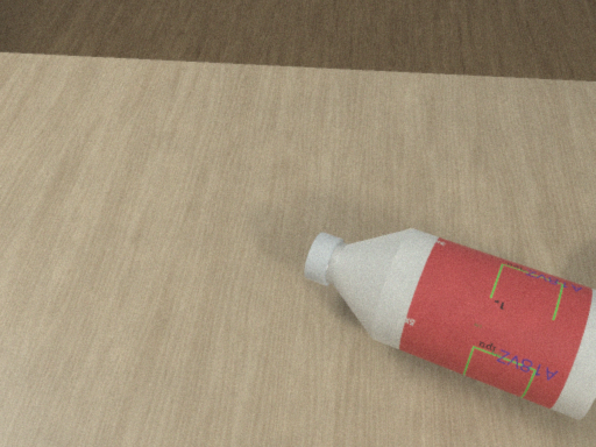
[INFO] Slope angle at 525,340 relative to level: 44°
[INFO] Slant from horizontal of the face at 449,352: 81°
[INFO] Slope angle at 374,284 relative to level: 53°
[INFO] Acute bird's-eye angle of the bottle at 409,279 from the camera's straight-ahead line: 64°
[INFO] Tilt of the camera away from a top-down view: 42°
